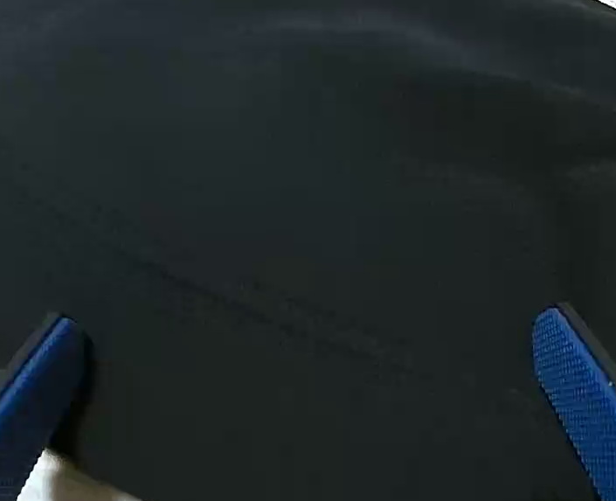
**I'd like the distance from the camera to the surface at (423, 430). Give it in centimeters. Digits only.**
10.9

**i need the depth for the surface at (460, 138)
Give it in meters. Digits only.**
0.159

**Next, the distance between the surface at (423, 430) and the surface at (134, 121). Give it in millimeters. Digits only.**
124

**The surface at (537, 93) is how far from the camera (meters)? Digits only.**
0.170

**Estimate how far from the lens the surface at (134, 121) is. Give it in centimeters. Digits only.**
16.2

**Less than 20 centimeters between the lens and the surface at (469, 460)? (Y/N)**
Y.

